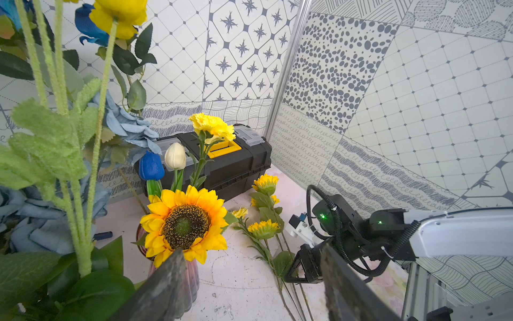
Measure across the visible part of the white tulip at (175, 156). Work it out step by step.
Physical size ~ 4.3 cm
Endpoints: (175, 142), (175, 168)
Size in the image = 168 - 142 = 26 px
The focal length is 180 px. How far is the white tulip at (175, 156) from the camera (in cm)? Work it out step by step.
Depth = focal length * physical size / size in the image = 180 * 4.3 / 26 = 29.8 cm
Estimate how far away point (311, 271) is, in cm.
38.3
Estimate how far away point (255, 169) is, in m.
0.634
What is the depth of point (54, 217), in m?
0.155
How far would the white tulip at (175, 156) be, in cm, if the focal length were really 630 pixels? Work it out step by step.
Depth = focal length * physical size / size in the image = 630 * 4.3 / 26 = 104.2 cm
